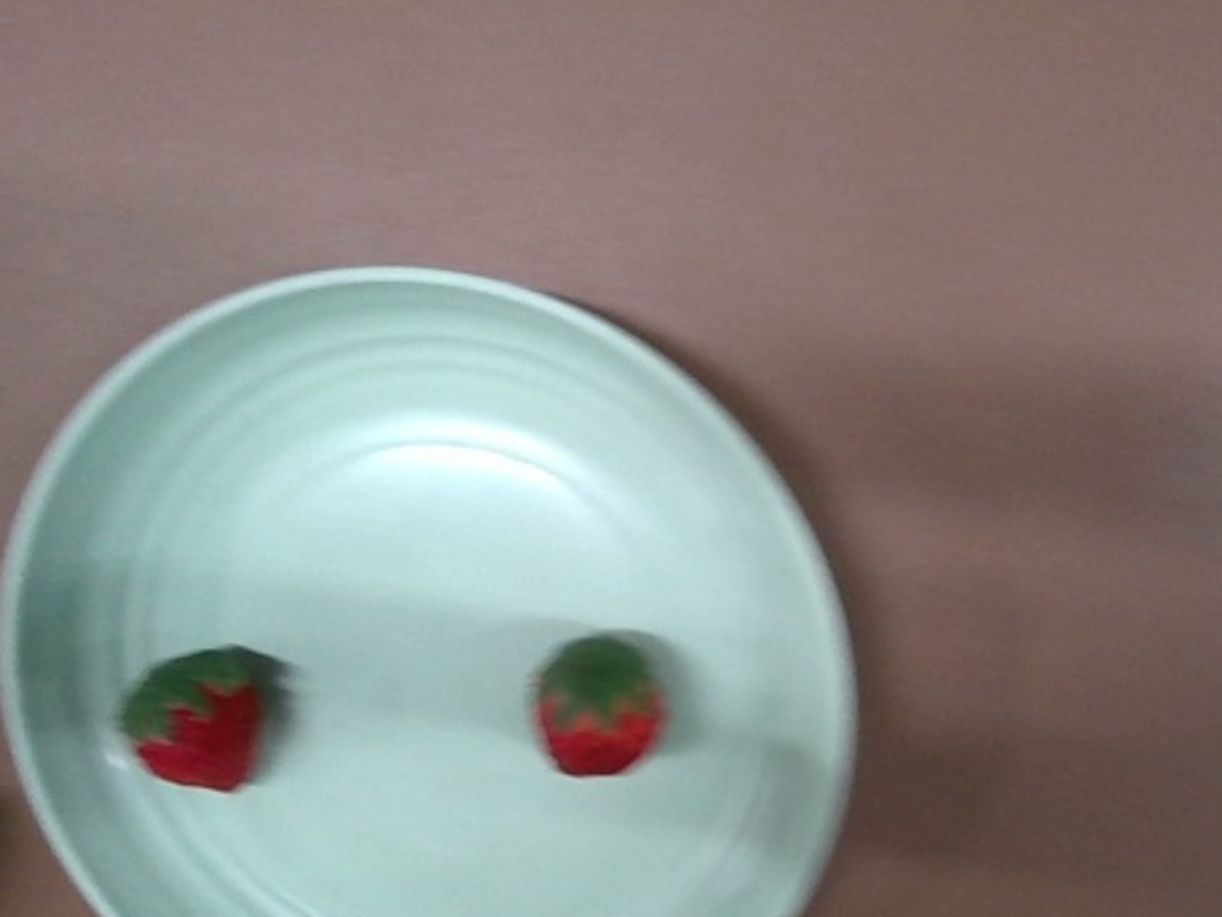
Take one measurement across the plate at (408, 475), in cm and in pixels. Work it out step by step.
Actual size: about 19.9 cm
Edge pixels: (22, 508), (832, 841)
Apparent size = sqrt((832 - 22)^2 + (841 - 508)^2) = 876 px
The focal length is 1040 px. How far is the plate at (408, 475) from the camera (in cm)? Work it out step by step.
Depth = focal length * actual size / apparent size = 1040 * 19.9 / 876 = 23.6 cm
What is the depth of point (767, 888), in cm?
25.0
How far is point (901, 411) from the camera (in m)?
0.242
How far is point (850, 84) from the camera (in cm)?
22.7
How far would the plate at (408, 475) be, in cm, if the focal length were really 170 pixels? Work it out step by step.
Depth = focal length * actual size / apparent size = 170 * 19.9 / 876 = 3.9 cm
